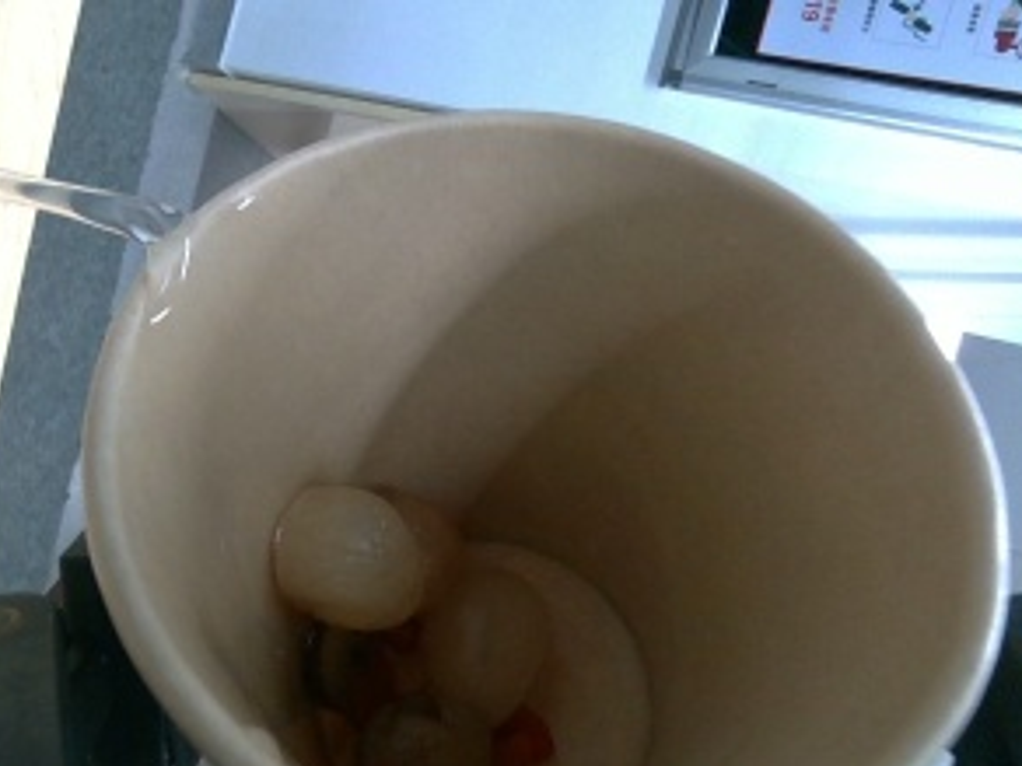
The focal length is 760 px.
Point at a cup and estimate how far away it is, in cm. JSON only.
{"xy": [505, 313], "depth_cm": 11.1}
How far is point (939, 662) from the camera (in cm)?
6.2
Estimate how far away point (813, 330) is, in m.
0.09
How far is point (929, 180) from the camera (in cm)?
129.6
